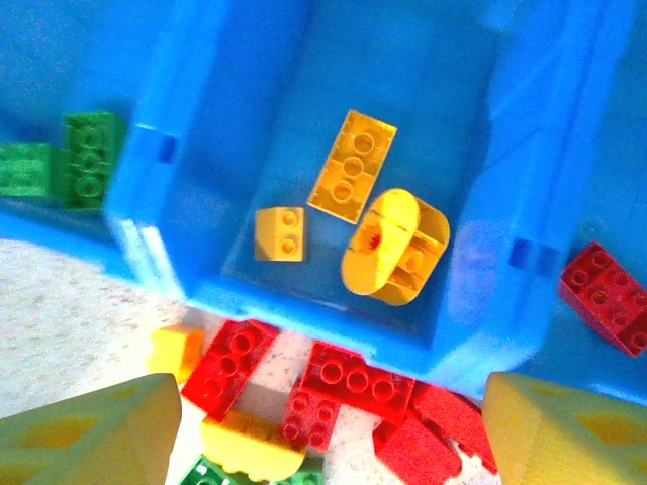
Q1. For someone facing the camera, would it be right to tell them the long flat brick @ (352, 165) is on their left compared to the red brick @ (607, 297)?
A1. No

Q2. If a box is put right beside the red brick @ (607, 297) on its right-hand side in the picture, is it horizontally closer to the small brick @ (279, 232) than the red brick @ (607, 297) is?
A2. No

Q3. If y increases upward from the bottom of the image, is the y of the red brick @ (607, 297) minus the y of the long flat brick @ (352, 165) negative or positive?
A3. Negative

